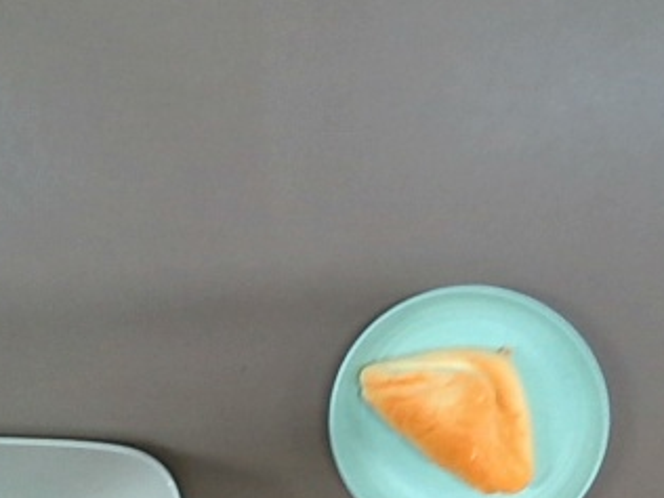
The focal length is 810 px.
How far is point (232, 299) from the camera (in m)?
0.589
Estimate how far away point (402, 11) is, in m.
0.546
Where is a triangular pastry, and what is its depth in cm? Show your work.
Pixel: (454, 402)
Edge pixels: (387, 421), (530, 421)
Size in the image = 530 - 387 = 143 px
Actual size ~ 10.2 cm
Distance from the camera = focal length * actual size / size in the image = 810 * 10.2 / 143 = 57.8 cm
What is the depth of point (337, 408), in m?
0.593
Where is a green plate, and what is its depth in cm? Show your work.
Pixel: (412, 496)
Edge pixels: (330, 420), (608, 420)
Size in the image = 608 - 330 = 278 px
Actual size ~ 20.2 cm
Distance from the camera = focal length * actual size / size in the image = 810 * 20.2 / 278 = 58.9 cm
